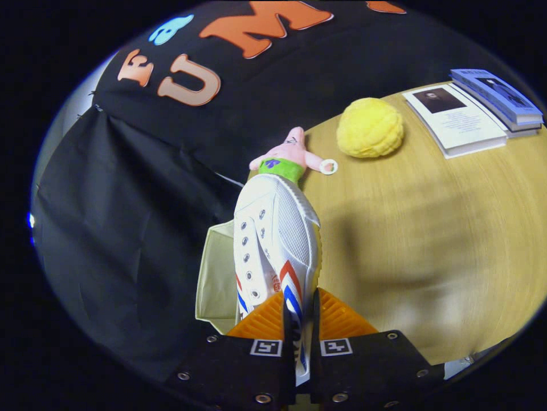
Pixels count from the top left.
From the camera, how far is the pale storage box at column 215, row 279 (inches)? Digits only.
16.5

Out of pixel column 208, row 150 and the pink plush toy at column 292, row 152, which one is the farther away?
pixel column 208, row 150

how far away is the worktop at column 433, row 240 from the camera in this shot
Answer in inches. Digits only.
8.5

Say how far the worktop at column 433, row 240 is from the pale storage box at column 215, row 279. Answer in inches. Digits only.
18.8

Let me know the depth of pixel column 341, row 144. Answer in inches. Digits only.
15.2

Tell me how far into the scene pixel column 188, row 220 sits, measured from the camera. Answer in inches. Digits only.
38.3

